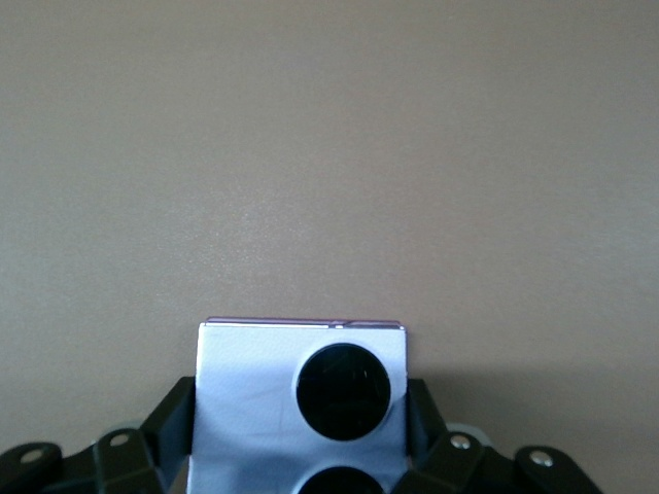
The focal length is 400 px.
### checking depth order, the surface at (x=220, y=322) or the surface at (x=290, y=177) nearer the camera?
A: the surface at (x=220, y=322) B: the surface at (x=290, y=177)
A: the surface at (x=220, y=322)

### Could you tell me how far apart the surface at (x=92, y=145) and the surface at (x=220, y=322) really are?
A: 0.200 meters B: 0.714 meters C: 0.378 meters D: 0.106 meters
D: 0.106 meters

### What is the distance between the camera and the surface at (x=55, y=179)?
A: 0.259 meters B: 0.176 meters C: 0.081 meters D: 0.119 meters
B: 0.176 meters

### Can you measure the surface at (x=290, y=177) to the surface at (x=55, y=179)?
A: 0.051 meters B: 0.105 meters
B: 0.105 meters

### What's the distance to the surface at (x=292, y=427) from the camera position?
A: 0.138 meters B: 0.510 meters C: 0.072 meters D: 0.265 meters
A: 0.138 meters

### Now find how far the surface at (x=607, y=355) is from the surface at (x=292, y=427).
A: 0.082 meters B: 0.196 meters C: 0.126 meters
C: 0.126 meters

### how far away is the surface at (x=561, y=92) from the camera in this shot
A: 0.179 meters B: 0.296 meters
A: 0.179 meters

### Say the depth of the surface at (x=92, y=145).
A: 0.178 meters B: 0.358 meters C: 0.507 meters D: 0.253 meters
A: 0.178 meters

